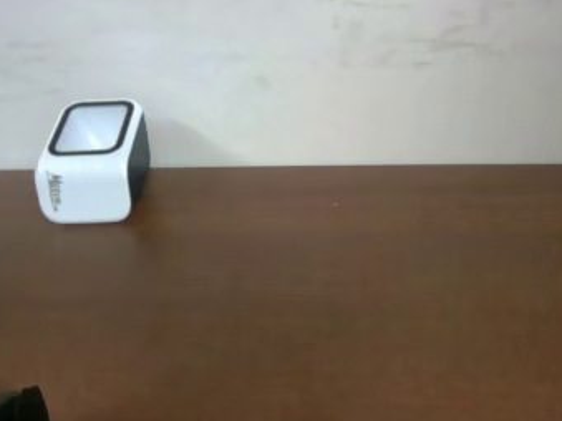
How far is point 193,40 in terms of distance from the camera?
58.1cm

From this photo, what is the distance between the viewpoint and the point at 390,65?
574mm

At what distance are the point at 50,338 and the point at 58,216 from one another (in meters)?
0.176

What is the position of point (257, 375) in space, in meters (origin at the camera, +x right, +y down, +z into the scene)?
(-0.014, 0.104, 0.337)

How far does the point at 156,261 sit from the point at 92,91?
0.256 metres

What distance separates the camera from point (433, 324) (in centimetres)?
37.0

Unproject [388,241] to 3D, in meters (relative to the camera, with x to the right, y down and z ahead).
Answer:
(0.096, 0.027, 0.473)

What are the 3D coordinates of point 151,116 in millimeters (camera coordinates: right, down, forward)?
(-147, -107, 625)

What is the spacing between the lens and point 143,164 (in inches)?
22.83

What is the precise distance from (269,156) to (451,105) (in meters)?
0.213

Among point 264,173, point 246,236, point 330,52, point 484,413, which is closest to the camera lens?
point 484,413

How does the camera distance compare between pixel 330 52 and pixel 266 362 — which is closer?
pixel 266 362

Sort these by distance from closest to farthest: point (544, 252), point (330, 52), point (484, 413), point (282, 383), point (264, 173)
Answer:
1. point (484, 413)
2. point (282, 383)
3. point (544, 252)
4. point (330, 52)
5. point (264, 173)

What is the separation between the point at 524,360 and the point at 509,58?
350 mm

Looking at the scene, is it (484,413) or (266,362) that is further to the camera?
(266,362)

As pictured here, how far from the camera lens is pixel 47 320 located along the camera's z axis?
400 millimetres

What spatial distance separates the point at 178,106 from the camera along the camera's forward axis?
617 millimetres

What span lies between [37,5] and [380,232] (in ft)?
1.411

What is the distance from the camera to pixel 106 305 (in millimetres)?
412

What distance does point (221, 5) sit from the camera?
22.11 inches

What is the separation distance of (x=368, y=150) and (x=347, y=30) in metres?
0.135

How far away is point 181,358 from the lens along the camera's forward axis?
35.5 centimetres

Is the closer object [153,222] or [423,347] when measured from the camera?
[423,347]
